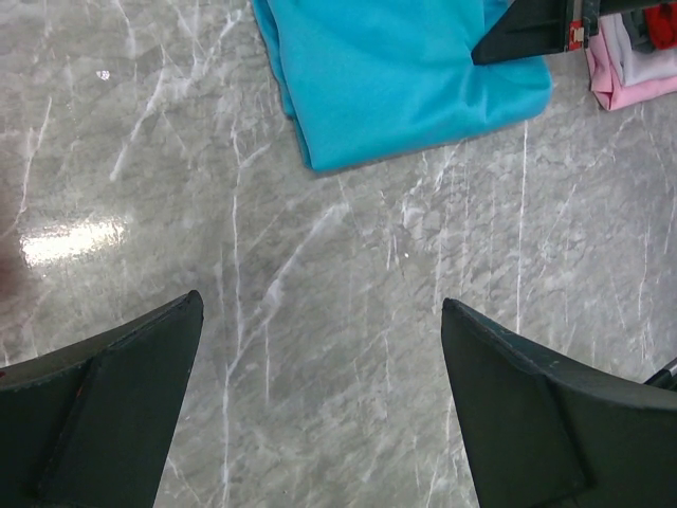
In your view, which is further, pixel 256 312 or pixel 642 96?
pixel 642 96

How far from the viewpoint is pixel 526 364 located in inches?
3.39

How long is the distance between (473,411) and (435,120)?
27.1cm

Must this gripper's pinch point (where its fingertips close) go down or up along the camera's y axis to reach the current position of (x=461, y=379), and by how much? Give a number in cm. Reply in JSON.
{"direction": "down", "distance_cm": 1.9}

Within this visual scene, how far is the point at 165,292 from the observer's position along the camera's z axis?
0.894 ft

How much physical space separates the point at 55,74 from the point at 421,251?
0.291 metres

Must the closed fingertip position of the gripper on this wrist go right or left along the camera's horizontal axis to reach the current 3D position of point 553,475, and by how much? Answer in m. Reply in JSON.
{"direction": "right", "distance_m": 0.044}

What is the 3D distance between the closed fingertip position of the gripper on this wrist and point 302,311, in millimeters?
168

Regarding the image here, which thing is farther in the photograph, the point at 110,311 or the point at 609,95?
the point at 609,95

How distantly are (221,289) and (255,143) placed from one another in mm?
108

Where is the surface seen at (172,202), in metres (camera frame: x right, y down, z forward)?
(-0.110, -0.036, 0.276)

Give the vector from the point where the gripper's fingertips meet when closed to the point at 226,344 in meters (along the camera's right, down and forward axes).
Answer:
(-0.071, 0.044, 0.140)

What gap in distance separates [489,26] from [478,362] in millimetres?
357

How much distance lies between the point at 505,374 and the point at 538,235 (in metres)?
0.385

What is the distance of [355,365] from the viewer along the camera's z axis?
33.4cm

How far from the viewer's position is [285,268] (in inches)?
12.18

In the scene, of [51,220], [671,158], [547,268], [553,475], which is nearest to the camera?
[553,475]

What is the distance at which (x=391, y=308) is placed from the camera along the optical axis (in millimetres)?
350

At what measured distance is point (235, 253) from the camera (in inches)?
11.56

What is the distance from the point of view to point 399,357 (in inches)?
13.85

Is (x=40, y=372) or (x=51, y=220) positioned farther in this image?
(x=51, y=220)

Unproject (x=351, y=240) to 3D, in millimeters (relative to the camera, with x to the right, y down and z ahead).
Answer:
(12, -13, 334)

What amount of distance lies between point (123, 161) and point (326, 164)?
0.447ft

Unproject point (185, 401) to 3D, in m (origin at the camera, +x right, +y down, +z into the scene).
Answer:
(-0.102, 0.097, 0.276)

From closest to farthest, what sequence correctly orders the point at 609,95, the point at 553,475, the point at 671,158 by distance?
1. the point at 553,475
2. the point at 609,95
3. the point at 671,158

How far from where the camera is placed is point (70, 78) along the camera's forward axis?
25.2 cm

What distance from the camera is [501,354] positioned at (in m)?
0.094
